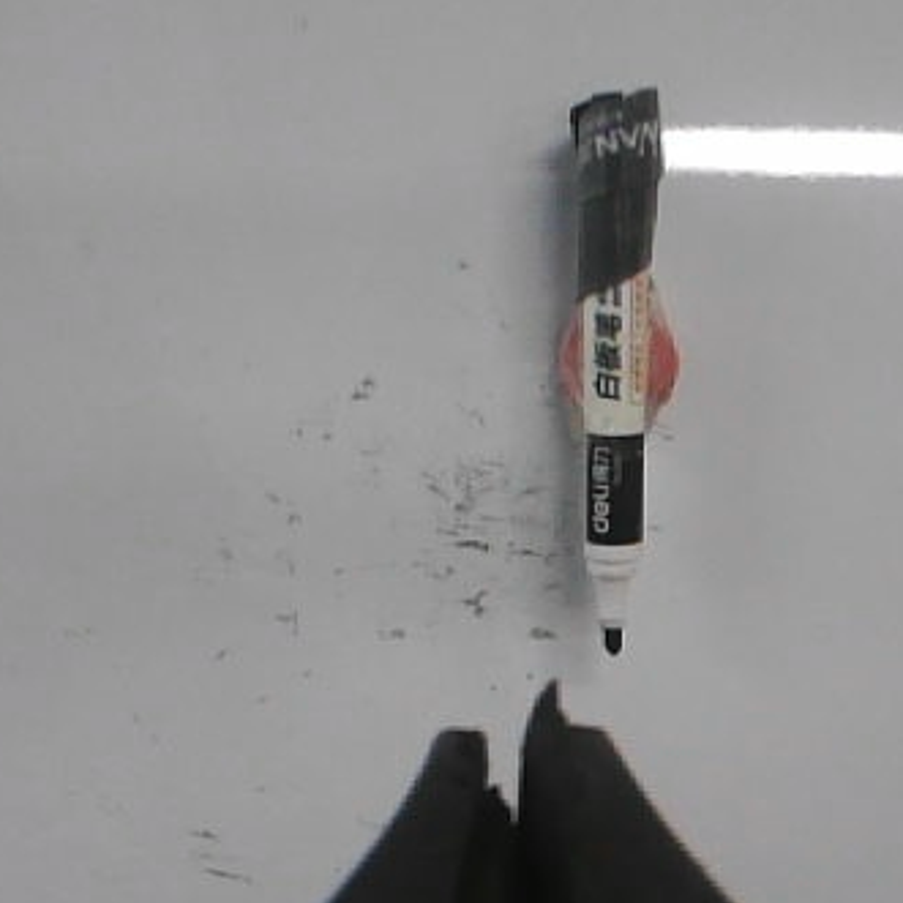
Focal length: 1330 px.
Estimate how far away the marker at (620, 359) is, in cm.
31.8
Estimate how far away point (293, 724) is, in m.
0.367
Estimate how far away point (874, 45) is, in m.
0.323
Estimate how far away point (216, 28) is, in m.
0.324
